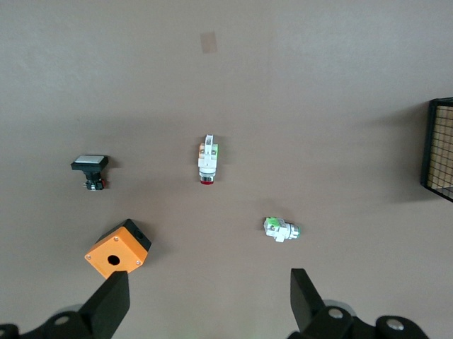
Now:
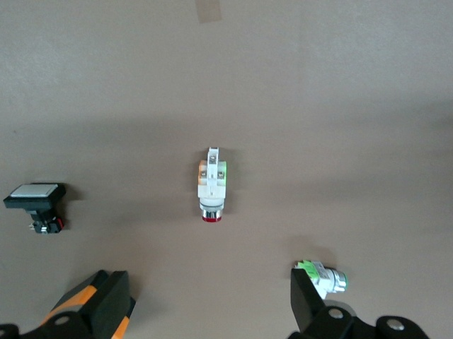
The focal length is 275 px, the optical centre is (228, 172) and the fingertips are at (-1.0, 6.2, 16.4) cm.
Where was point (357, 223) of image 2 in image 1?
[308, 192]
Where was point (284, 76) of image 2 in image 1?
[257, 89]
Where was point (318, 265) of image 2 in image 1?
[280, 220]
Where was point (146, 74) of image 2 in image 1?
[167, 84]
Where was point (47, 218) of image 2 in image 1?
[95, 179]
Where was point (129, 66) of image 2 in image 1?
[155, 78]
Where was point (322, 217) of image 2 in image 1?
[284, 186]
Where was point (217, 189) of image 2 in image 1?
[211, 161]
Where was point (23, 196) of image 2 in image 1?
[83, 162]
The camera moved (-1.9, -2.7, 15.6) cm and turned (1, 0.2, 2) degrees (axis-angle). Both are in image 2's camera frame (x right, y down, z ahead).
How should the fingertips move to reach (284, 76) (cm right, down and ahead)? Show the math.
In image 1: (257, 89)
Lens distortion: small
Without the rotation = (257, 89) rotated by (-1, -0.2, -2) degrees = (253, 93)
Shift in x = 253 - 284 = -31 px
Pixels from centre = 253 - 228 = 25 px
Depth = (focal length * move right - pixels from centre * move ahead) / shift = (275 * (-1.9) - 25 * 15.6) / (-31) = (-522.5 - 390) / (-31) = -912.5 / (-31) = 29.4 cm
Right of the camera = (x - centre x) * depth / focal length = (284 - 228) * 29.4 / 275 = 6.0 cm
Down from the camera = (y - centre y) * depth / focal length = (76 - 172) * 29.4 / 275 = -10.3 cm
From the fingertips = (right, down, depth) - fingertips = (6.0, -10.3, 29.4) - (-1.0, 6.2, 16.4) = (7.0, -16.5, 13.0) cm
Is that point where the fingertips would close? no
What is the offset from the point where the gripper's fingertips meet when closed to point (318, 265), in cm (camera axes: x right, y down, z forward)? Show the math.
In image 1: (280, 220)
Lens distortion: small
Without the rotation = (280, 220) rotated by (-1, -0.2, -2) degrees = (281, 223)
Shift in y = 223 - 265 = -42 px
Pixels from centre = 223 - 172 = 51 px
Depth = (focal length * move down - pixels from centre * move ahead) / shift = (275 * (-2.7) - 51 * 15.6) / (-42) = (-742.5 - 795.6) / (-42) = -1538.1 / (-42) = 36.6 cm
Right of the camera = (x - centre x) * depth / focal length = (318 - 228) * 36.6 / 275 = 12.0 cm
Down from the camera = (y - centre y) * depth / focal length = (265 - 172) * 36.6 / 275 = 12.4 cm
From the fingertips = (right, down, depth) - fingertips = (12.0, 12.4, 36.6) - (-1.0, 6.2, 16.4) = (13.0, 6.2, 20.2) cm
Is that point where the fingertips would close? no
